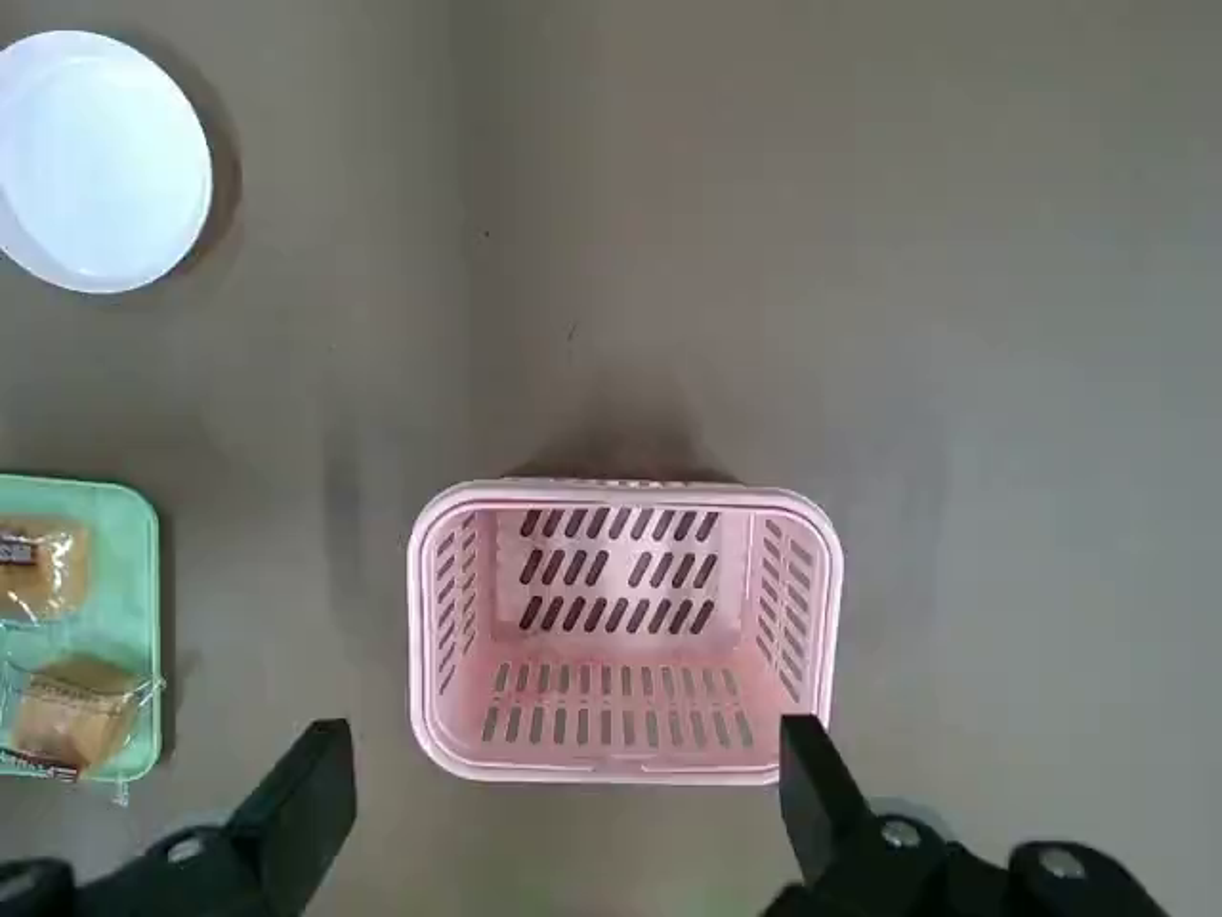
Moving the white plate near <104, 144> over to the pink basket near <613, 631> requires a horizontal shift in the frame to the right.
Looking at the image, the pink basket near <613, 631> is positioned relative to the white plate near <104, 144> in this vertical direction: down.
